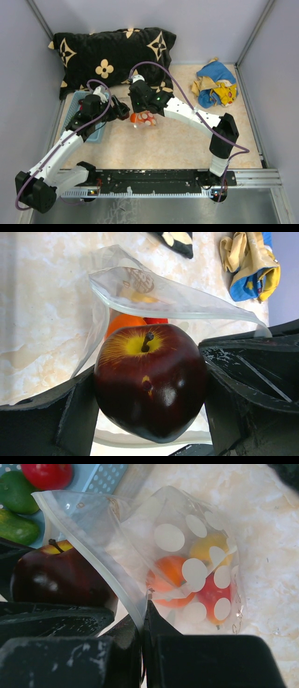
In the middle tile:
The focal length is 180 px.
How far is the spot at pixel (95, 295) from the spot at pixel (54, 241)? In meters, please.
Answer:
Estimated: 0.093 meters.
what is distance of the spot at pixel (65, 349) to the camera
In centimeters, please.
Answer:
Its depth is about 27.4 centimeters.
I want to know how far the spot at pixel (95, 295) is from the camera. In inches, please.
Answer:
About 11.8 inches from the camera.
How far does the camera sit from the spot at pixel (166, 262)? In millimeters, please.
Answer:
Around 390 millimeters.
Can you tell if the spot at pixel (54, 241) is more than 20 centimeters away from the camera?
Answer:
yes
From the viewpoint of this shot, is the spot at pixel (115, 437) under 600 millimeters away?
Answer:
yes
